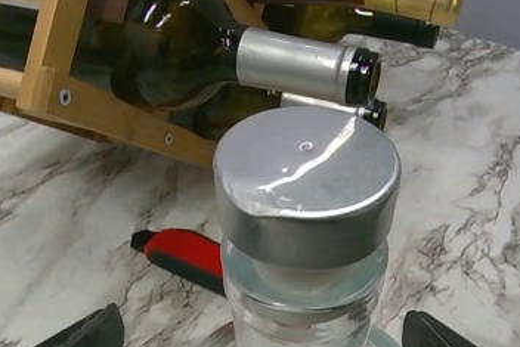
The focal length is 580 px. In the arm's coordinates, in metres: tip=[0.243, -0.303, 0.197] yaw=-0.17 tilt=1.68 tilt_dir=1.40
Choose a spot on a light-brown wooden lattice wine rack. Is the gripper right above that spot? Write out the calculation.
Light-brown wooden lattice wine rack: pixel (40, 93)
Where the gripper would land: (260, 325)
Error right in the image ~ -0.103 m
Error up in the image ~ 0.140 m
Image right, in the arm's axes = (cos(yaw), sin(yaw)) = (cos(-0.17), sin(-0.17)) = (0.986, -0.169)
Image up, in the arm's axes = (-sin(yaw), cos(yaw)) = (0.169, 0.986)
Move = error right * image right + error up * image up = -0.103 * (0.986, -0.169) + 0.140 * (0.169, 0.986) = (-0.078, 0.155) m
Goal = tip + move = (0.243, -0.303) + (-0.078, 0.155) = (0.165, -0.148) m
Length of the move = sqrt((-0.078)**2 + 0.155**2) = 0.174 m
Lined up (within 0.02 m)? 0.174 >= 0.02, so no
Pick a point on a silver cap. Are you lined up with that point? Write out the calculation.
Silver cap: pixel (306, 174)
Where the gripper would land: (260, 325)
Error right in the image ~ 0.010 m
Error up in the image ~ -0.016 m, ignoring height (the point only appears above the landing spot because of the viewpoint)
Image right, in the arm's axes = (cos(yaw), sin(yaw)) = (cos(-0.17), sin(-0.17)) = (0.986, -0.169)
Image up, in the arm's axes = (-sin(yaw), cos(yaw)) = (0.169, 0.986)
Move = error right * image right + error up * image up = 0.010 * (0.986, -0.169) + (-0.016) * (0.169, 0.986) = (0.007, -0.017) m
Goal = tip + move = (0.243, -0.303) + (0.007, -0.017) = (0.250, -0.320) m
Length of the move = sqrt(0.007**2 + (-0.017)**2) = 0.018 m
Lined up (within 0.02 m)? 0.018 < 0.02, so yes
